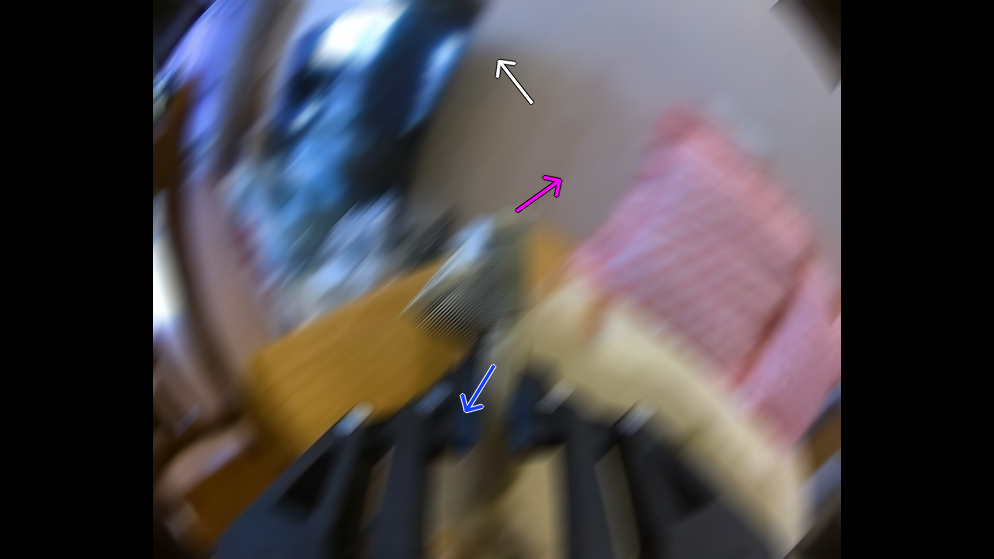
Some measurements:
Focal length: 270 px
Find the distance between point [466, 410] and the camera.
7.5 cm

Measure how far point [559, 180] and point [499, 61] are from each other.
38.9 cm

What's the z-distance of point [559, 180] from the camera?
58.9 cm

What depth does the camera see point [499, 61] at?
54.2 cm

